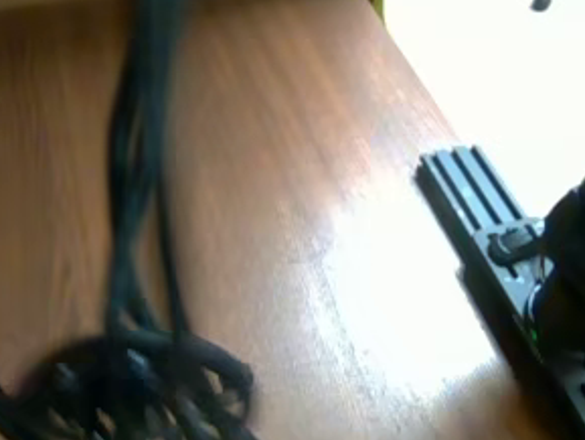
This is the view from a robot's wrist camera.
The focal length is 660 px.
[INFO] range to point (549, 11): 2.415 m.
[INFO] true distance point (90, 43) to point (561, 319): 0.558 m.
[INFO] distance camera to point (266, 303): 0.525 m.
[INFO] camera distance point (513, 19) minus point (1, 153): 1.746 m.
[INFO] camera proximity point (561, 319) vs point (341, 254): Point (561, 319).
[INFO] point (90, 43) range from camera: 0.732 m.
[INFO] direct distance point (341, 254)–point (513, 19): 2.088 m.
